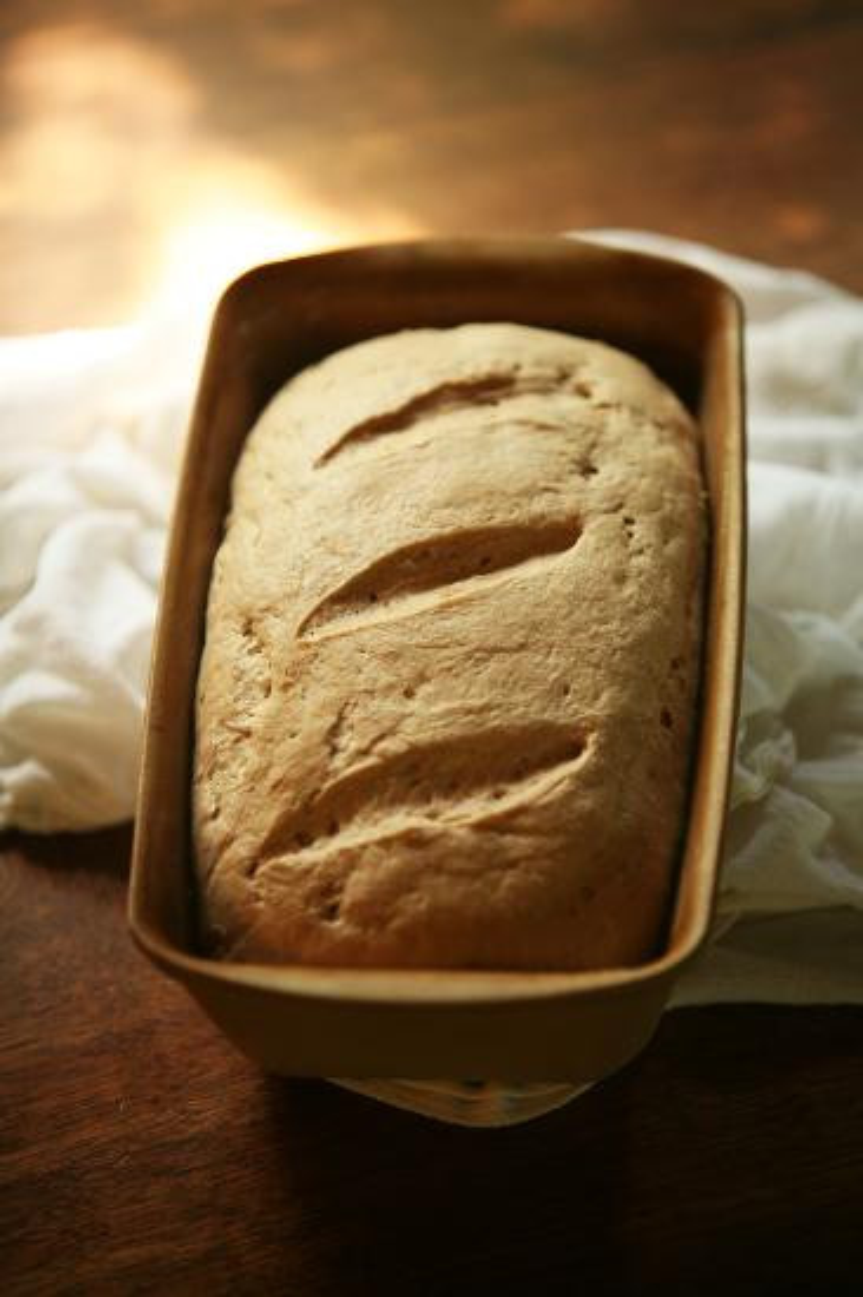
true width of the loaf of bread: 112 mm.
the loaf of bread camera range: 466 mm.
